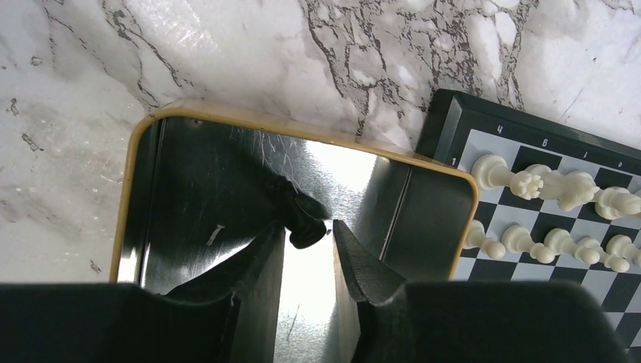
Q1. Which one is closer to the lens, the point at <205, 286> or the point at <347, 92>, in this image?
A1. the point at <205, 286>

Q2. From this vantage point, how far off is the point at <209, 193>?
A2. 137 mm

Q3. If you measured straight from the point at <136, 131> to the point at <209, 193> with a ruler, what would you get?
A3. 60 mm

